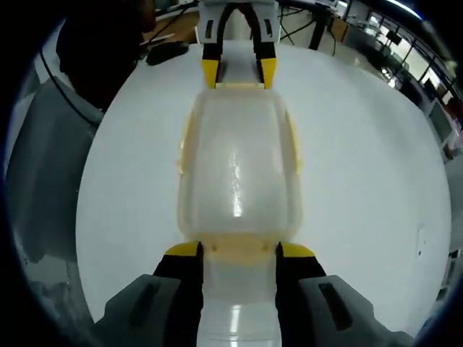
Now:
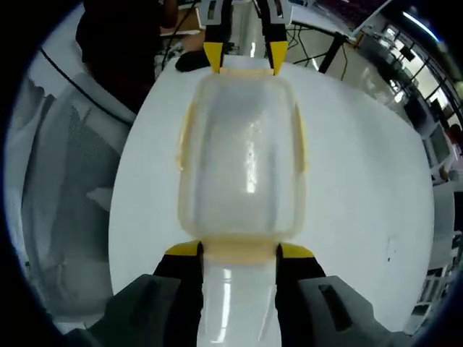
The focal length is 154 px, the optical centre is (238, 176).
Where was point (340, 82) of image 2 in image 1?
[333, 57]
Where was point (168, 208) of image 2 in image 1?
[124, 217]
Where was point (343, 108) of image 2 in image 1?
[342, 82]
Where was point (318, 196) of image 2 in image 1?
[332, 187]
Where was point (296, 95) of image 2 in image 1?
[285, 69]
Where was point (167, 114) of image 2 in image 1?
[132, 107]
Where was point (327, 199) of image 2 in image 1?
[344, 189]
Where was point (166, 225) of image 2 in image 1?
[123, 239]
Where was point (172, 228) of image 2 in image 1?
[129, 244]
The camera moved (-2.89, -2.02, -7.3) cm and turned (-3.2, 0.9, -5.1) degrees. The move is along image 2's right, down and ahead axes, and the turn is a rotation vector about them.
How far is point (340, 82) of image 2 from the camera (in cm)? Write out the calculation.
In image 1: (333, 57)
Lens distortion: too large to triangulate
Depth by eye ~ 31.9 cm
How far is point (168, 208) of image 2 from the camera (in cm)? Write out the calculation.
In image 1: (124, 217)
Lens distortion: too large to triangulate
Depth by eye ~ 20.2 cm
